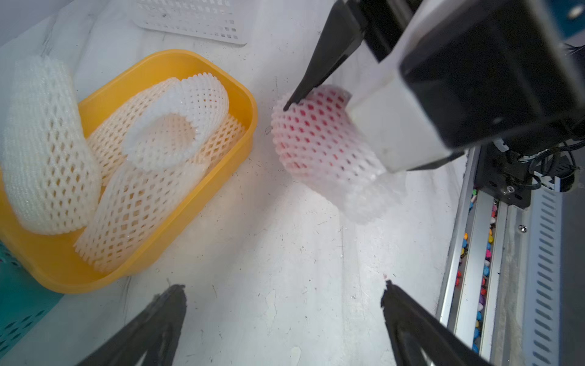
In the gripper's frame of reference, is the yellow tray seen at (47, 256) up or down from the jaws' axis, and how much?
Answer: The gripper should go 4.6 cm down.
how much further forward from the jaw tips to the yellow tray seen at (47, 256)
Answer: 6.8 cm more.
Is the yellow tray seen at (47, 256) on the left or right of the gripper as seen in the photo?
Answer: Left, as far as I can tell.
